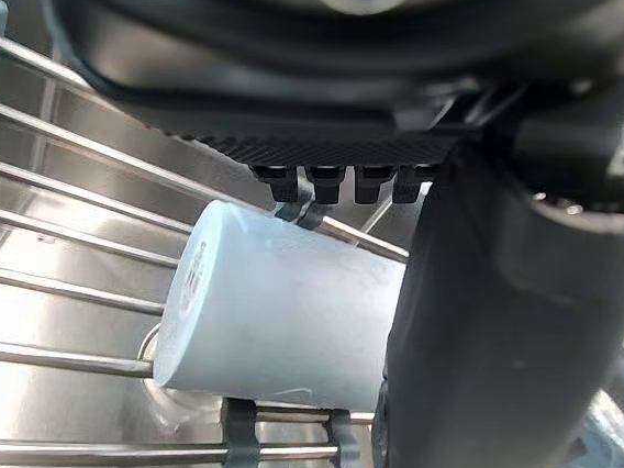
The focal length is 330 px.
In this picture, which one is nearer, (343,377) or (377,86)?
(377,86)

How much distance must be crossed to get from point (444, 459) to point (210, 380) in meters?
0.075

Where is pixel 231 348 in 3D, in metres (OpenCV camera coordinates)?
(-0.025, 0.036, 0.103)

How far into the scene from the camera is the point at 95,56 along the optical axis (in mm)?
49

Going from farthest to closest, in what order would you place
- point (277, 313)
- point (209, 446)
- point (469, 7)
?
point (209, 446) → point (277, 313) → point (469, 7)

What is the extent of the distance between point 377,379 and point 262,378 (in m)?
0.042

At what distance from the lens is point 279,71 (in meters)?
0.046

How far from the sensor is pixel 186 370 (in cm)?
10.4

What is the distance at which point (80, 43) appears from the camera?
0.156 feet

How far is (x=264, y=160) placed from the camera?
0.258 feet

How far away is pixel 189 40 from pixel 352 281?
0.089m

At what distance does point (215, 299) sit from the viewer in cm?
9.9

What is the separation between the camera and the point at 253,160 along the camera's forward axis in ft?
0.260

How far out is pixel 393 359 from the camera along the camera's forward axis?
0.241 ft

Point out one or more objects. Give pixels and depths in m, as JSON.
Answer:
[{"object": "cup", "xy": [283, 316], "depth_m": 0.106}]

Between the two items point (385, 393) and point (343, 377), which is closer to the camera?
point (385, 393)

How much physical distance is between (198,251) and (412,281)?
8.0 cm

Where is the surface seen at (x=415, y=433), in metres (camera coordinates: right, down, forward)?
(0.022, 0.043, 0.066)
